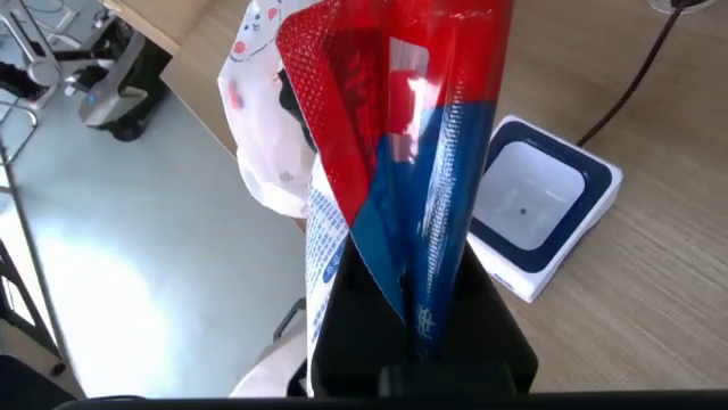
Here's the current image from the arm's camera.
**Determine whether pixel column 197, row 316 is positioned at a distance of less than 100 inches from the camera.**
Yes

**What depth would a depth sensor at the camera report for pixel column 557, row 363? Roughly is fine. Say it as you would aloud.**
Eleven inches

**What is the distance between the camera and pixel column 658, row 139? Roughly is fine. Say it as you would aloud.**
Twelve inches

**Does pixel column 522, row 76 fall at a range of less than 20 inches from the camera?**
Yes

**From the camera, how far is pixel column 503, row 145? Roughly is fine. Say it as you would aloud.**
Eleven inches

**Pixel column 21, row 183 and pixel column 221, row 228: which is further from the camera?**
Pixel column 21, row 183

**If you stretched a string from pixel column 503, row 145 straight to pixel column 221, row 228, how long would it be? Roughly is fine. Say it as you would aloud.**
Fifty-three inches

